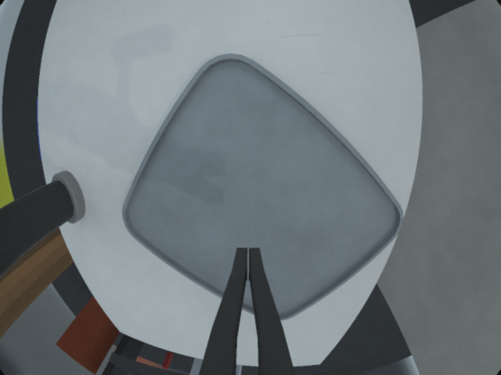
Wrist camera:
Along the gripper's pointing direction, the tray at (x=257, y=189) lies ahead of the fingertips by 2.4 in.
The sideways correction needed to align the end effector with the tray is 0.4 in right.
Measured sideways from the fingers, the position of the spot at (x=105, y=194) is 7.9 in left.
